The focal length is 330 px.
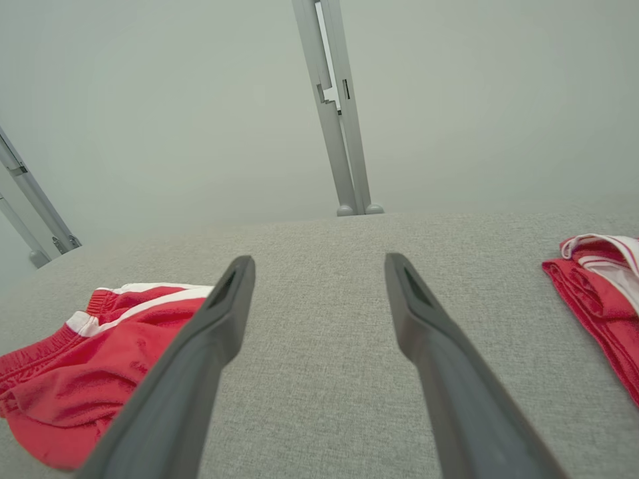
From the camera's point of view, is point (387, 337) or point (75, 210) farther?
point (75, 210)

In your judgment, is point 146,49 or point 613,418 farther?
point 146,49

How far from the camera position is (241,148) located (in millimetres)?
756

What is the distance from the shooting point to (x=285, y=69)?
2.094 ft

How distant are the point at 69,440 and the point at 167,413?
0.741 ft

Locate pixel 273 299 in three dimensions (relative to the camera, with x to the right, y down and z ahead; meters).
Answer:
(-0.044, 0.057, 0.312)

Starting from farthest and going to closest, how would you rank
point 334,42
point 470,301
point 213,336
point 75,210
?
point 75,210 → point 334,42 → point 470,301 → point 213,336

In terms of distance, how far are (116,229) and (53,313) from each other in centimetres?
72.4

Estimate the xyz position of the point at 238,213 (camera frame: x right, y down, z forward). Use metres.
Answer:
(-0.214, -0.068, 0.864)

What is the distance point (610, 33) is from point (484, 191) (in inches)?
11.66

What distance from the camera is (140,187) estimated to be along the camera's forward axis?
35.81 inches

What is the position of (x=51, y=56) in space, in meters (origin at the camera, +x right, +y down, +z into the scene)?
(-0.653, -0.449, 0.751)

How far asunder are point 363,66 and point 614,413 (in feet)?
1.934

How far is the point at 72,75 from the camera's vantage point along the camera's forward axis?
76.5cm

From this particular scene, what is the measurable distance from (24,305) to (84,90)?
599 millimetres

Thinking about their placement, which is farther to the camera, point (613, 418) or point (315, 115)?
point (315, 115)

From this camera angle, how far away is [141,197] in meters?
0.929

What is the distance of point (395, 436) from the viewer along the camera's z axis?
18.9 cm

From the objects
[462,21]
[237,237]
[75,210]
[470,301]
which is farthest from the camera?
[75,210]

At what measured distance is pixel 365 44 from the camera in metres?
0.573

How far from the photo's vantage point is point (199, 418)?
0.218 ft

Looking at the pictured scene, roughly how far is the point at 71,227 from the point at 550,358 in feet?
4.413

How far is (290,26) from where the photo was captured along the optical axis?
595mm
